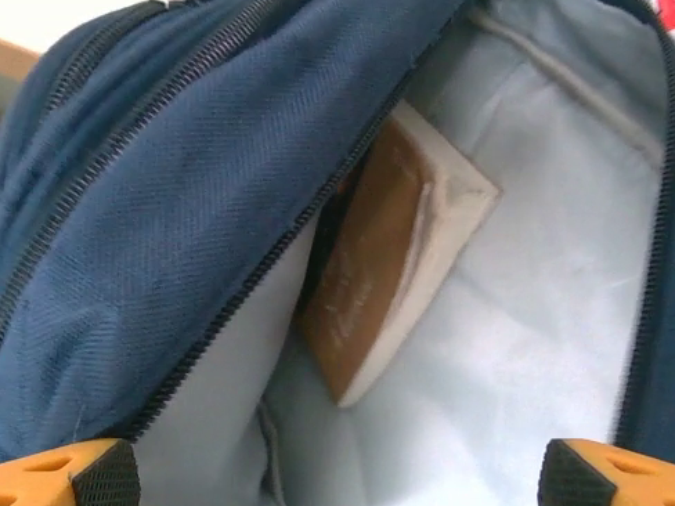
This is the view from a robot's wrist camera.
Query: From where this photo was taken, how far away is the point at (127, 469)? Round it.
Result: It's 9 centimeters away.
Query: Can you tell me whether the point at (127, 214) or the point at (7, 69) is closer to the camera?
Result: That's the point at (127, 214).
Query: Could you tell me how far apart the point at (410, 360) and the point at (378, 318) really are? Round it.
Result: Looks like 2 centimeters.
Query: What's the distance from my viewpoint to the point at (567, 450)? Round it.
Result: Looks like 8 centimeters.
Query: Estimate the distance from the camera to the point at (410, 360). Round it.
Result: 23 centimeters, roughly.
